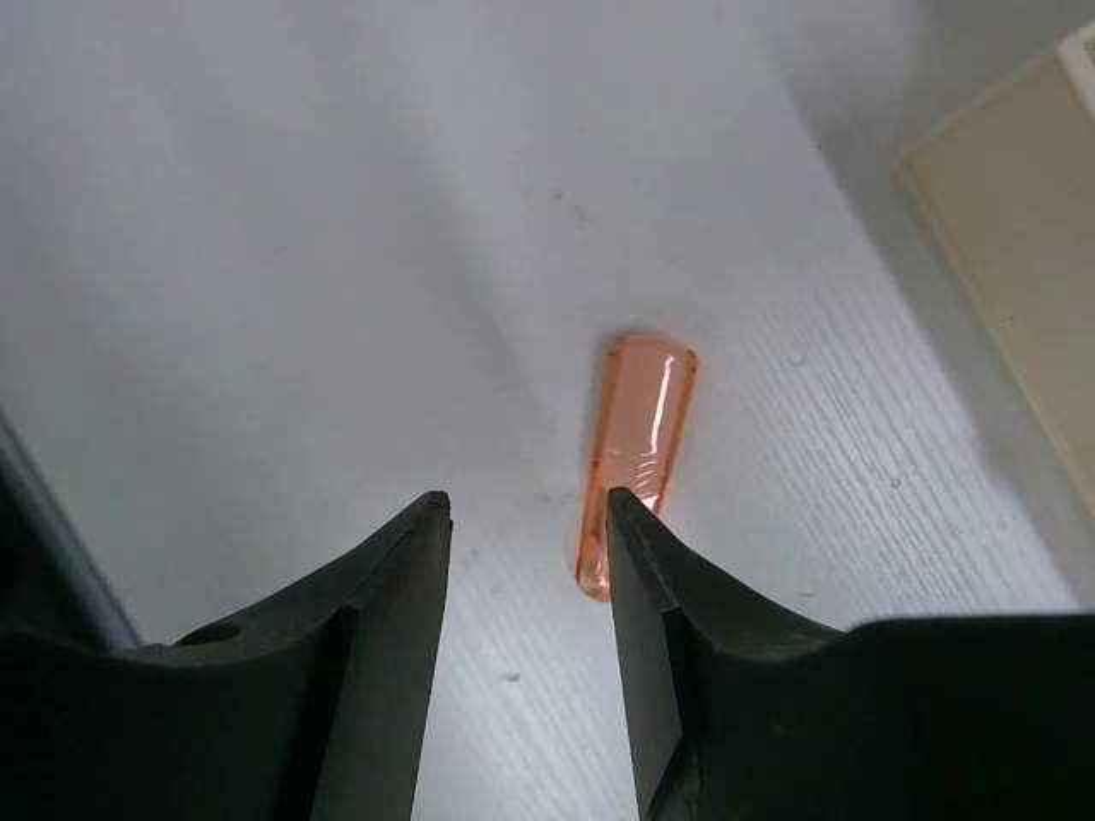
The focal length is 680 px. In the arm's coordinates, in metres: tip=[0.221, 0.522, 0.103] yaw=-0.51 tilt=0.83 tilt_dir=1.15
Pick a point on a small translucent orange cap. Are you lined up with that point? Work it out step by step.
Small translucent orange cap: pixel (637, 450)
Where the gripper would land, going straight down: (556, 464)
Gap right in the picture ≈ 0.025 m
Gap up in the picture ≈ 0.006 m
Picture right, in the arm's axes = (cos(yaw), sin(yaw)) = (cos(-0.51), sin(-0.51)) = (0.873, -0.488)
Picture up, in the arm's axes = (-sin(yaw), cos(yaw)) = (0.488, 0.873)
Move = gap right * picture right + gap up * picture up = 0.025 * (0.873, -0.488) + 0.006 * (0.488, 0.873) = (0.025, -0.007) m
Target = tip + move = (0.221, 0.522) + (0.025, -0.007) = (0.246, 0.515) m
Distance to move = sqrt(0.025^2 + (-0.007)^2) = 0.026 m
Lined up (within 0.02 m)? 0.026 >= 0.02, so no
